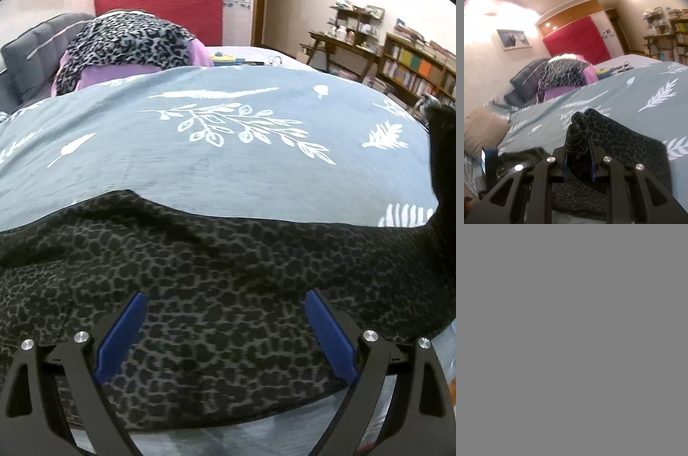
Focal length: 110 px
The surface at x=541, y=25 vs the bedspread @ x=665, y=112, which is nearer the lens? bedspread @ x=665, y=112
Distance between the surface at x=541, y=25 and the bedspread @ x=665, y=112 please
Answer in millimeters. 4649
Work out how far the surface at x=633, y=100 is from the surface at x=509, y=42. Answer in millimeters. 2393
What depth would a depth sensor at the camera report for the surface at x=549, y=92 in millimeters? 1154
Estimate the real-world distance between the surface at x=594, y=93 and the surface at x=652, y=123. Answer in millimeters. 412
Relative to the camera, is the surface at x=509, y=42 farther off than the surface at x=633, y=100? yes
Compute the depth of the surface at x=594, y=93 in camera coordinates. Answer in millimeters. 637
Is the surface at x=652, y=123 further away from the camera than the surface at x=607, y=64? no
